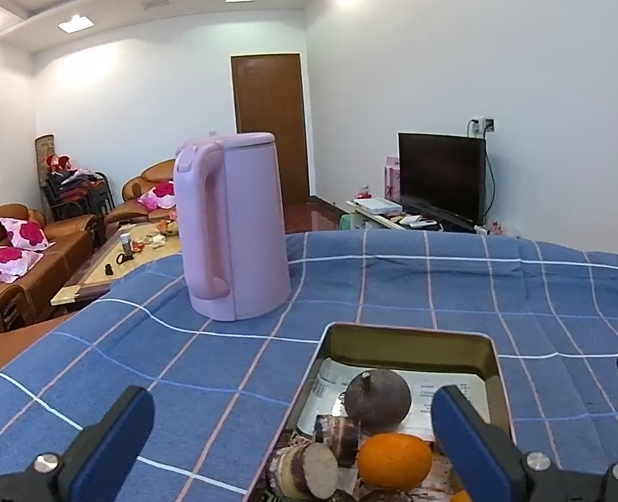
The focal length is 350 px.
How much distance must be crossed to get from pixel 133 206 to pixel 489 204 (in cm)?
305.2

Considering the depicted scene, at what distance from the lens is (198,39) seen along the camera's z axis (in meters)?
3.537

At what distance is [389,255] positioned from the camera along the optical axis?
0.471m

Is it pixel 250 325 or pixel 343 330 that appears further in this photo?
pixel 250 325

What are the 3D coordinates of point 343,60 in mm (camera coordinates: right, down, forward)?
(353, -1891, 3039)

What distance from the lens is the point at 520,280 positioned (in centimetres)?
40.9

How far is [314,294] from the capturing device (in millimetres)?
457

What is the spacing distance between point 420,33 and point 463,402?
2.405 metres

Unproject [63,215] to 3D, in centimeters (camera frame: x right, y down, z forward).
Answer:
(-270.2, -47.4, 313.8)

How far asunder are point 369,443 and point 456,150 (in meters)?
1.743

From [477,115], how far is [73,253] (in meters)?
2.918

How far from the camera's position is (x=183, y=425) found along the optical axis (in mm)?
236

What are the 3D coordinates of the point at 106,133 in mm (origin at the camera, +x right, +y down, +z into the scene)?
(-2392, -1495, 3495)

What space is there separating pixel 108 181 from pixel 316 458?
4.366 m

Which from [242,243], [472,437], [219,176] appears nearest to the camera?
[472,437]

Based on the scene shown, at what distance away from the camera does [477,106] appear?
1.582m

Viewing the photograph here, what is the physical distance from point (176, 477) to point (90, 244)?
10.208 ft

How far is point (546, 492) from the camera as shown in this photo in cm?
4.7

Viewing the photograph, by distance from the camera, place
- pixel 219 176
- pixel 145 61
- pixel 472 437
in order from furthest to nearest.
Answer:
1. pixel 145 61
2. pixel 219 176
3. pixel 472 437

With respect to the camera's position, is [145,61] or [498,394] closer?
[498,394]

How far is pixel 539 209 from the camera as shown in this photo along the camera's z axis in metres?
1.324

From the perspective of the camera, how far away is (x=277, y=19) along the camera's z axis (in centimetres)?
373.4

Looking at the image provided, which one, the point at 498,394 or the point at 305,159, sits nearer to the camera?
the point at 498,394
